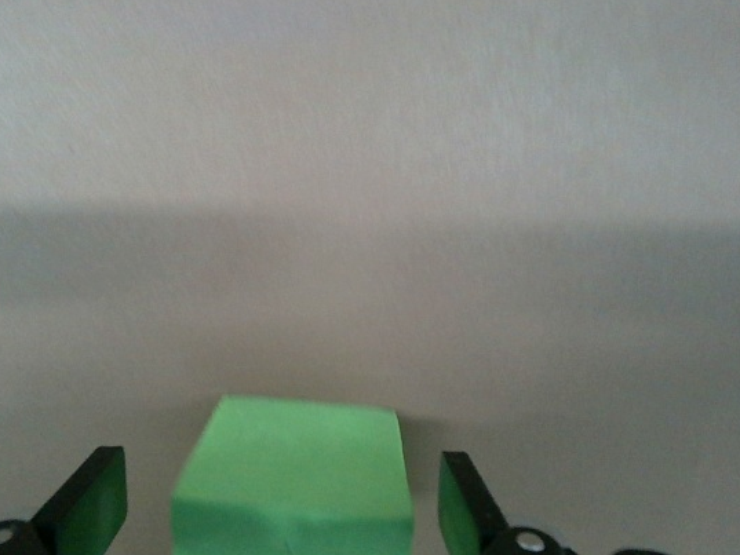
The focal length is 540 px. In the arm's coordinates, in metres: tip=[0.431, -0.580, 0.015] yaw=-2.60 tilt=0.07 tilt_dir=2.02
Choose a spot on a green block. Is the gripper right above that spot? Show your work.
Green block: at (288, 499)
Spot straight below the gripper: (283, 477)
Error right in the image ≈ 0.005 m
Error up in the image ≈ 0.014 m, ignoring height (the point only appears below the landing spot because of the viewpoint)
Image right, in the arm's axes = (cos(yaw), sin(yaw)) = (cos(-2.60), sin(-2.60)) = (-0.857, -0.516)
Image up, in the arm's axes = (-sin(yaw), cos(yaw)) = (0.516, -0.857)
Move = error right * image right + error up * image up = 0.005 * (-0.857, -0.516) + 0.014 * (0.516, -0.857) = (0.003, -0.015) m
Target = tip + move = (0.431, -0.580) + (0.003, -0.015) = (0.434, -0.595) m
Length of the move = sqrt(0.003^2 + (-0.015)^2) = 0.015 m
Lined up (within 0.02 m)? 0.015 < 0.02, so yes
